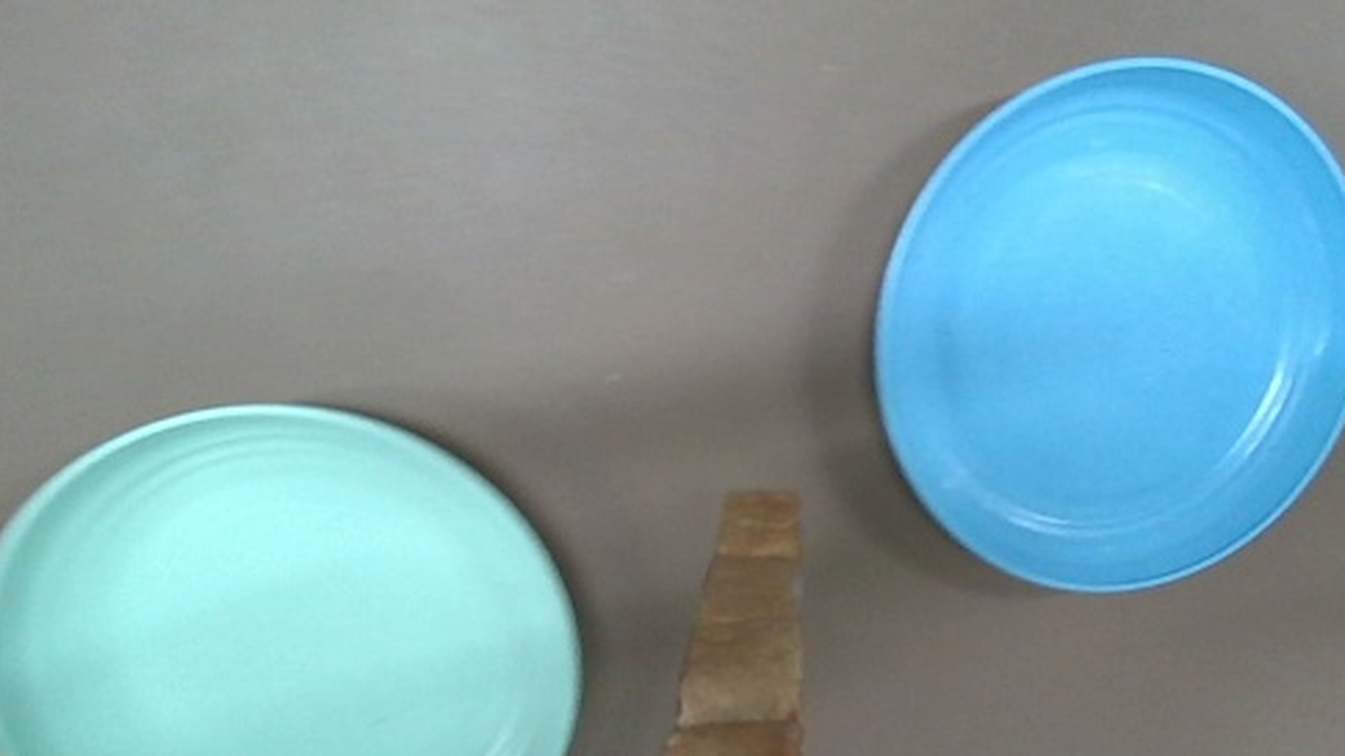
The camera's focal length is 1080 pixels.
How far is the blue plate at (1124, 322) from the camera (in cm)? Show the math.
Physical size ≈ 19.6 cm
Opposite edges: (1123, 62), (1123, 588)
Apparent size = 588 - 62 = 526 px
Depth = focal length * physical size / apparent size = 1080 * 19.6 / 526 = 40.2 cm
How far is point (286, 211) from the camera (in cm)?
36.1
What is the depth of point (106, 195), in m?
0.350
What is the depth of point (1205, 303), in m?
0.417
